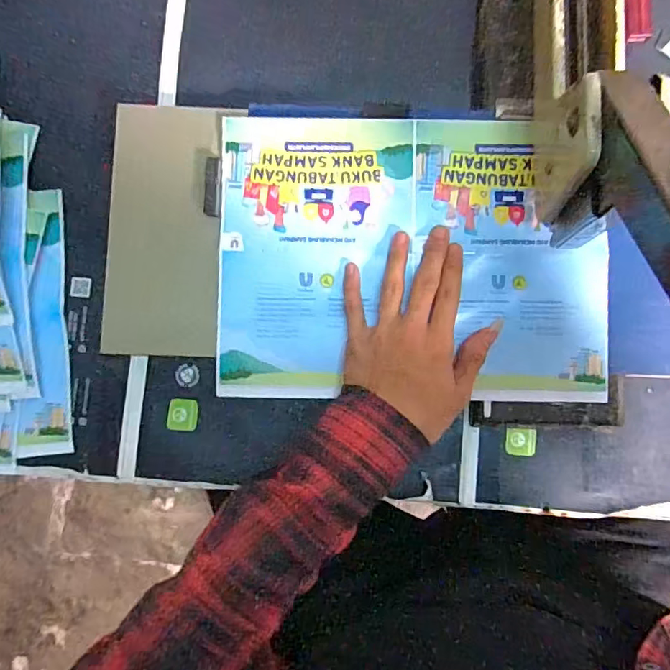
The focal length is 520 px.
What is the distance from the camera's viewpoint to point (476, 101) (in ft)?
1.35

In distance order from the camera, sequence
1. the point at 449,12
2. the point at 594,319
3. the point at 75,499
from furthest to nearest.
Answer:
the point at 75,499 → the point at 449,12 → the point at 594,319

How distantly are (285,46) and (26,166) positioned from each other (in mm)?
244

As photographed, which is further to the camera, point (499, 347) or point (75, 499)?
point (75, 499)

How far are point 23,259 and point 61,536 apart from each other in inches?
41.58

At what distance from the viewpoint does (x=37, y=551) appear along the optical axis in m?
1.27

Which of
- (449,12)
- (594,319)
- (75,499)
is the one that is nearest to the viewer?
(594,319)

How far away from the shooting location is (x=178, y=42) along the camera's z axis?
0.46 metres

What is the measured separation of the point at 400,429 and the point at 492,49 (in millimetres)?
321

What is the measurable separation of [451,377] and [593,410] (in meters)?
0.12

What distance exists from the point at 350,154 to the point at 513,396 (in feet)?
0.77

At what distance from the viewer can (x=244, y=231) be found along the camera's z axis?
1.362ft

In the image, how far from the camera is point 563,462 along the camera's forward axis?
414 millimetres

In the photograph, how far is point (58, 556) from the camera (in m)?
1.27

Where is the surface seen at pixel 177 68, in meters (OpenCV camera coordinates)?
(-0.137, -0.235, 0.458)

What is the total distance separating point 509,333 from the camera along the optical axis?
39.5 cm

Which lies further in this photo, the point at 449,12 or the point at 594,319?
the point at 449,12

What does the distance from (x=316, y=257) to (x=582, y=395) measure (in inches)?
9.30

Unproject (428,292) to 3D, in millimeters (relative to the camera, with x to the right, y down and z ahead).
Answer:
(71, -33, 382)

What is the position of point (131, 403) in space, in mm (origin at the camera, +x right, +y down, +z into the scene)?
(-168, 56, 447)

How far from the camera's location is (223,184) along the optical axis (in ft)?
1.37

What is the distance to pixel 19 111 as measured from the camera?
46.4 centimetres

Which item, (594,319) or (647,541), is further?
(647,541)
